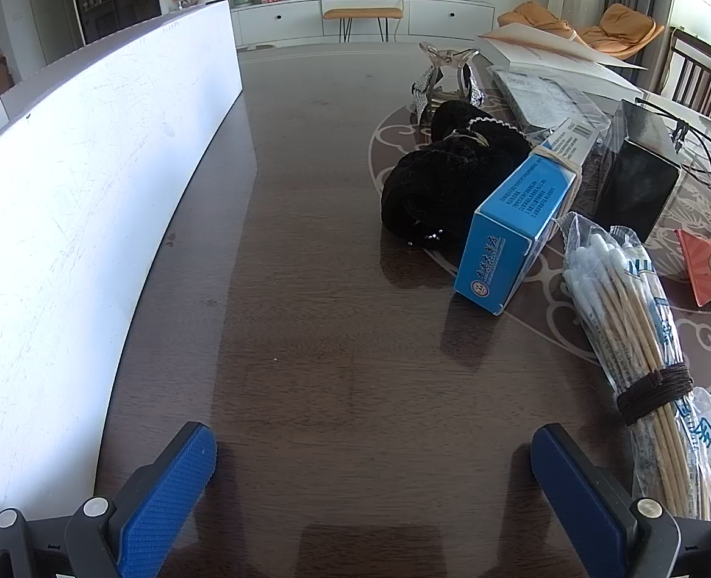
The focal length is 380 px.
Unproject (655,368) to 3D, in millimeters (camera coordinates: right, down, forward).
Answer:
(99, 24, 93)

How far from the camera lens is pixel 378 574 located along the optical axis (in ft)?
0.277

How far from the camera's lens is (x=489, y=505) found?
0.096m

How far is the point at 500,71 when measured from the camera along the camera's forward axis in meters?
0.334

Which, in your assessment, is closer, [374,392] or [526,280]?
[374,392]

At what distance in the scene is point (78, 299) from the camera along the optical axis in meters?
0.109

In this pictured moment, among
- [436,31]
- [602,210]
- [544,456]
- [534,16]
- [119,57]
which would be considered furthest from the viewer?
[436,31]

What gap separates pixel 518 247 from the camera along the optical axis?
0.113 meters

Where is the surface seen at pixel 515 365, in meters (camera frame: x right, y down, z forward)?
(0.059, 0.027, 0.128)

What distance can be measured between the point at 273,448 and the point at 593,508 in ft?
0.312

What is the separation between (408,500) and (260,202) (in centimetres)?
16.2

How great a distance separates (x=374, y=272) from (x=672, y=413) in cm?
12.8

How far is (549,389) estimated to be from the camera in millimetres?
120

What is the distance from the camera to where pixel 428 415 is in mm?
117

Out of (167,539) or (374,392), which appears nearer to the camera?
(167,539)

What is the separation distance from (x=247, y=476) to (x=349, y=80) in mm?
345

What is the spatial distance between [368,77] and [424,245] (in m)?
0.259

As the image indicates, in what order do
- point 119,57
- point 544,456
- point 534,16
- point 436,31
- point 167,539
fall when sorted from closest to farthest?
point 167,539 < point 544,456 < point 119,57 < point 534,16 < point 436,31

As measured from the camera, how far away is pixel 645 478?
0.281 feet

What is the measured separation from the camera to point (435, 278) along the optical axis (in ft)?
0.512

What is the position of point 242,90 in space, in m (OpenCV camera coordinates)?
(-0.115, -0.204, 0.334)

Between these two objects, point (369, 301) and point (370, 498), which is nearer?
point (370, 498)

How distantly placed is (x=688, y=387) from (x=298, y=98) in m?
0.335
